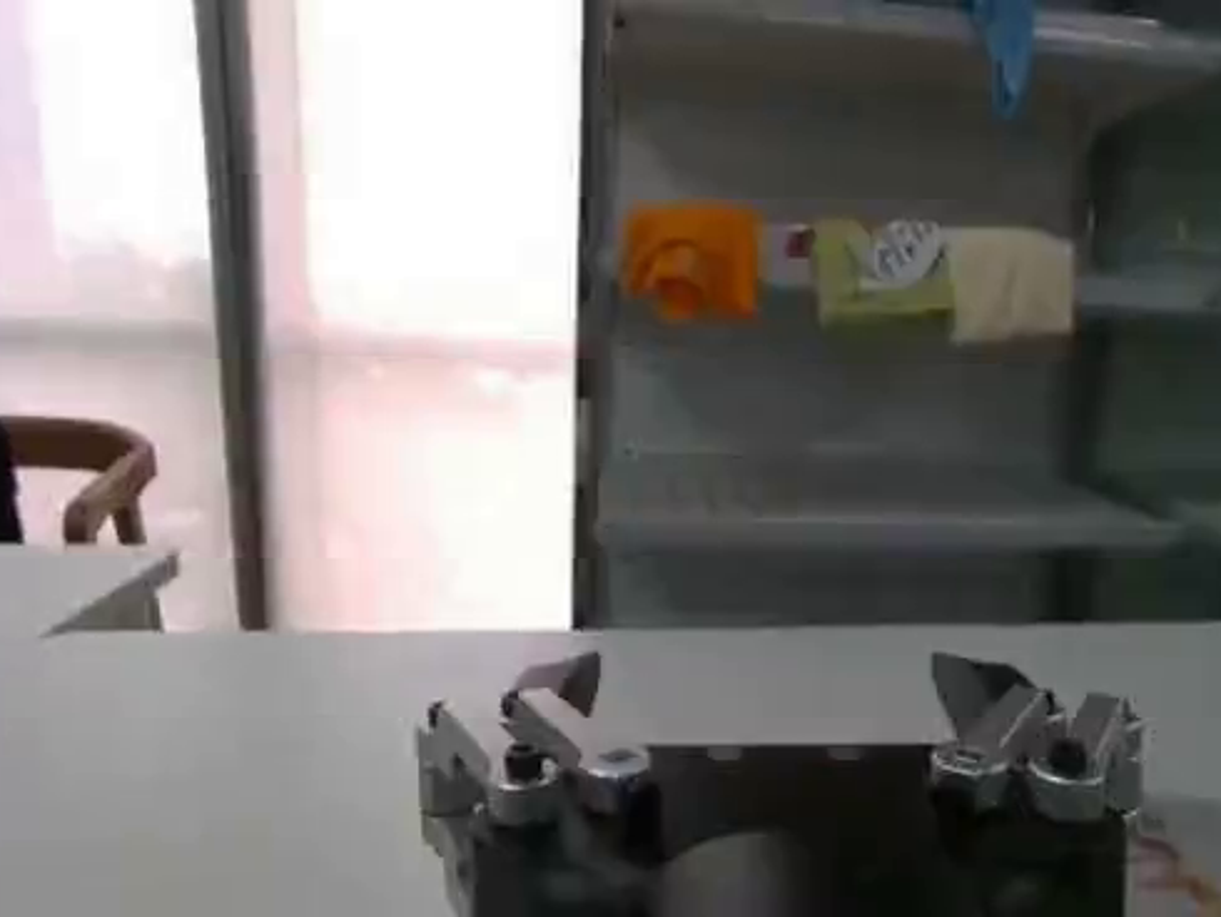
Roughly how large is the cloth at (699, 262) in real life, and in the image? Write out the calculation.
Real span ≈ 17.2 cm
Opposite edges: (624, 262), (756, 262)
Apparent span = 756 − 624 = 132 px
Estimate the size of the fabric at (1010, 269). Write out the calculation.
Real span ≈ 15.3 cm
Opposite edges: (1010, 228), (1010, 337)
Apparent span = 337 − 228 = 109 px
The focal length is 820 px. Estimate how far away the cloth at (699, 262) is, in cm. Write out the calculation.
Distance = focal length × real span / apparent span = 820 × 17.2 / 132 = 106.8 cm
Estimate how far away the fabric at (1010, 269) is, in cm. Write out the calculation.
Distance = focal length × real span / apparent span = 820 × 15.3 / 109 = 115.1 cm
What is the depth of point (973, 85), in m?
1.41
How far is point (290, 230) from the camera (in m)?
1.58
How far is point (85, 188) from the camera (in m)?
1.53
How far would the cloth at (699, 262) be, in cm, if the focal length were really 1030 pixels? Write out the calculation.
Distance = focal length × real span / apparent span = 1030 × 17.2 / 132 = 134.2 cm
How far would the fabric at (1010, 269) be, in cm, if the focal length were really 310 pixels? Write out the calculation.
Distance = focal length × real span / apparent span = 310 × 15.3 / 109 = 43.5 cm
